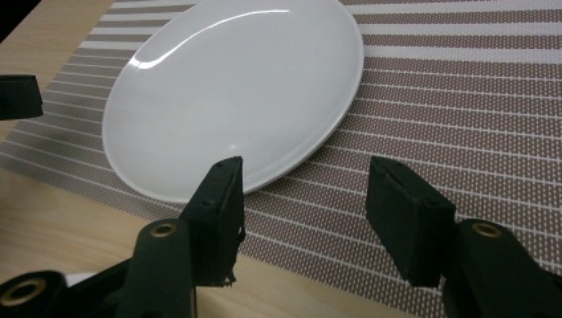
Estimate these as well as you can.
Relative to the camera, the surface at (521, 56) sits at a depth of 6.7 inches.
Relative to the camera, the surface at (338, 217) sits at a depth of 6.1 inches.
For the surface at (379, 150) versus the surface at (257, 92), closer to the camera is the surface at (379, 150).
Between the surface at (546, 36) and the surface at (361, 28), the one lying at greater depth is the surface at (361, 28).
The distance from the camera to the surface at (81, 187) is 8.7 inches.
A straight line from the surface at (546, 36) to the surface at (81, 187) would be 13.0 inches long.
